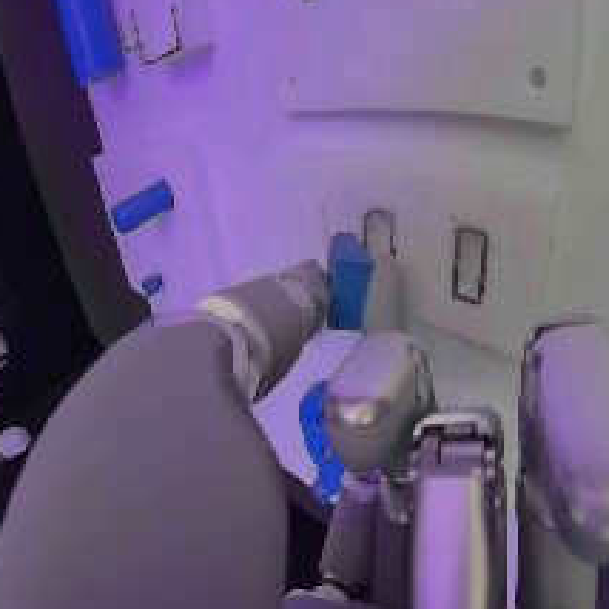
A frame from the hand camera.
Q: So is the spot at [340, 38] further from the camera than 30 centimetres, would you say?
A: no
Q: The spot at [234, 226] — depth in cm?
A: 21.0
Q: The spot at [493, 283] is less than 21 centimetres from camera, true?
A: yes
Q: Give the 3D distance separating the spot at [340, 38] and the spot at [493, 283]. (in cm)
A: 8.8
